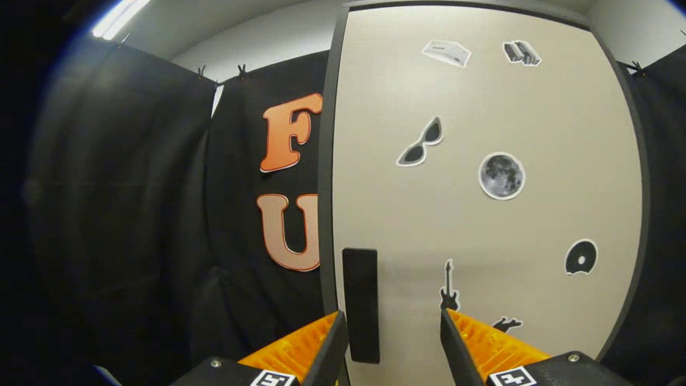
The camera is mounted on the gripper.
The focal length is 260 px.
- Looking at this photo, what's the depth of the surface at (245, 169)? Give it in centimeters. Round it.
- 93 cm
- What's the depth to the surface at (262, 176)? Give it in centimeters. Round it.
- 90 cm
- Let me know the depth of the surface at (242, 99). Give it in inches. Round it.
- 40 in
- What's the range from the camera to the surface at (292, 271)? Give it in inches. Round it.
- 32 in
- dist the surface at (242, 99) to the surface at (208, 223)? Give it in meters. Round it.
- 0.61 m
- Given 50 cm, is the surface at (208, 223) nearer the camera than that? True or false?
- false
